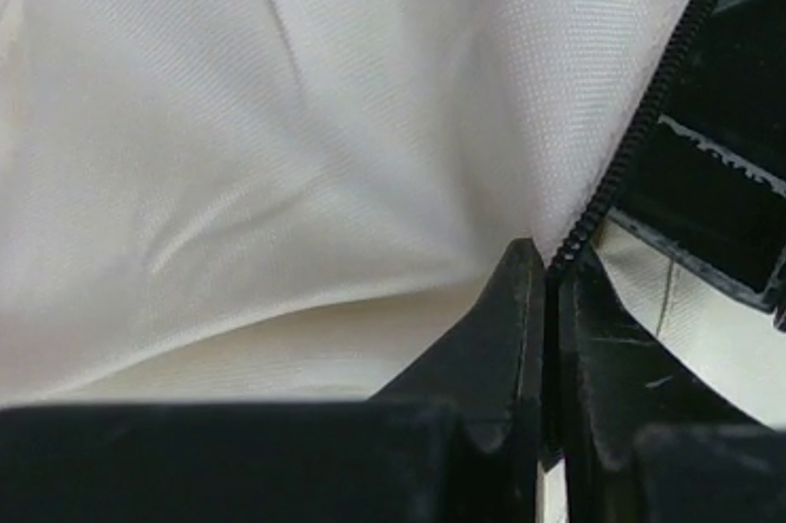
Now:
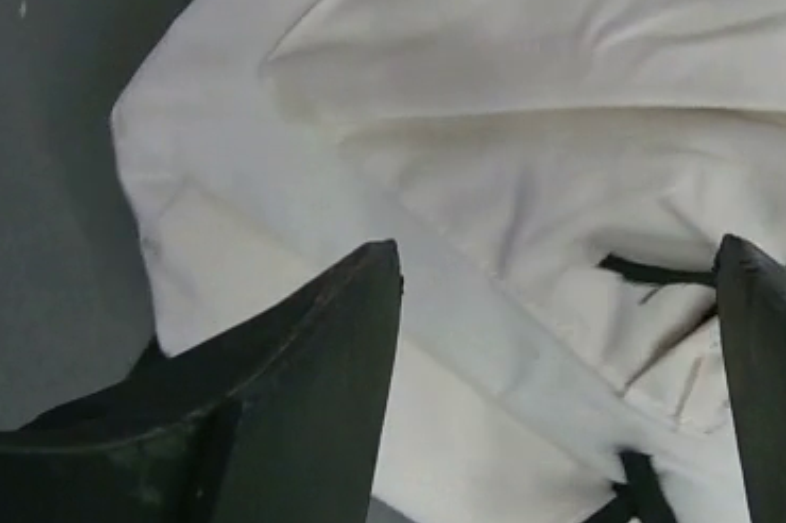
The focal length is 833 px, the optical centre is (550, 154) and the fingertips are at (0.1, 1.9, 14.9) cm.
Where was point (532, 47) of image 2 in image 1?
[90, 295]
